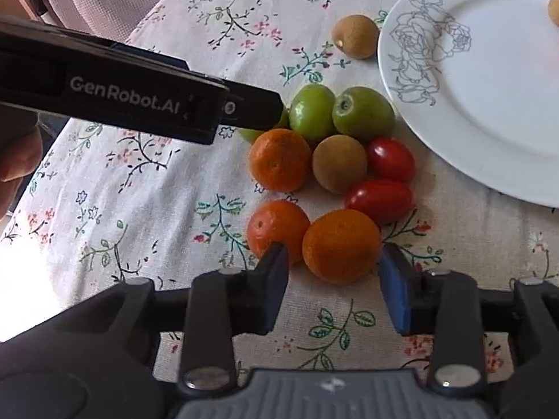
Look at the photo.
Which one is closer up, the white plate or the brown fruit seen at (x=338, y=158)? -> brown fruit
50 mm wide hole, the orange seen at (x=342, y=244) pass or not -> Yep
How wide is the brown fruit seen at (x=338, y=158), so I know how far to open the claw in mm? No need to be exact. -> 27
What's the camera's distance to the orange seen at (x=342, y=244) in mm? No need to be exact. -> 169
